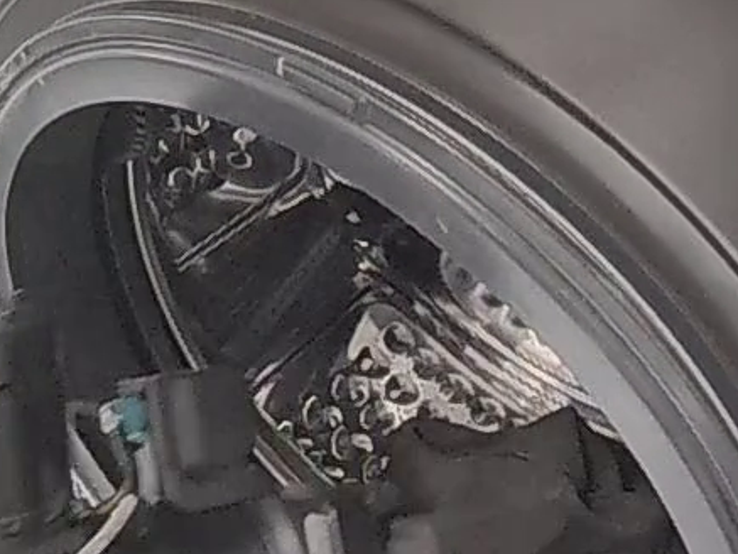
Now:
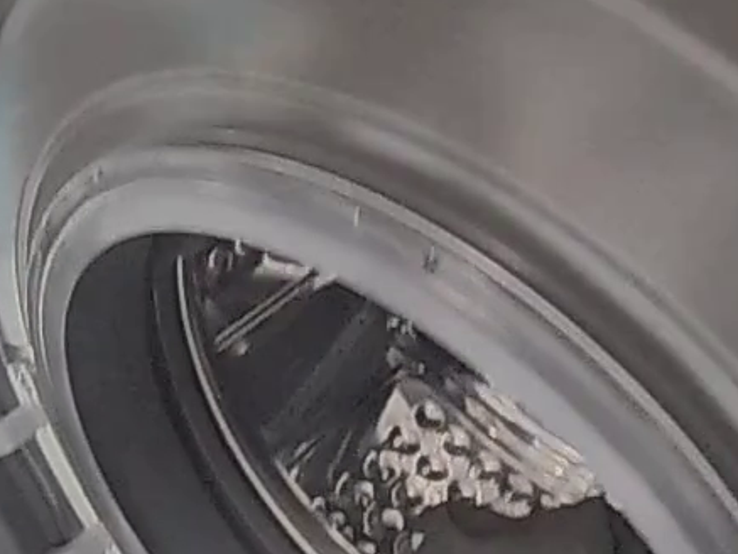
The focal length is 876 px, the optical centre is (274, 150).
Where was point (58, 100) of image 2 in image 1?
out of view
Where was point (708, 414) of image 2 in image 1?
[671, 274]
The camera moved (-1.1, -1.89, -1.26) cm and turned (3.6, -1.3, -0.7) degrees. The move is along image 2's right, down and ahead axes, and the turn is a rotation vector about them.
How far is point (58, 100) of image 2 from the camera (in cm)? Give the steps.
In image 1: out of view, so can't triangulate
Depth: about 26.7 cm
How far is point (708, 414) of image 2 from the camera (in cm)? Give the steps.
In image 1: (671, 274)
Lens distortion: too large to triangulate
Depth: about 15.3 cm
